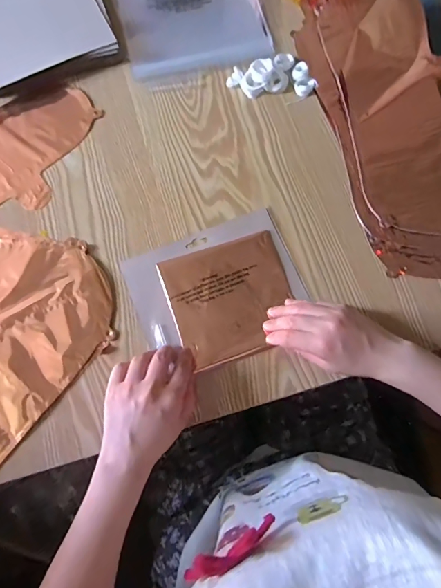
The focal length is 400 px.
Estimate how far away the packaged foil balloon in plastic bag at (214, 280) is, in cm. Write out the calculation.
Edge pixels: (141, 326), (295, 266)
Physical span ≈ 19.5 cm
Span in the image = sqrt((295 - 141)^2 + (326 - 266)^2) = 165 px
Distance from the camera = focal length * physical span / span in the image = 400 * 19.5 / 165 = 47.3 cm
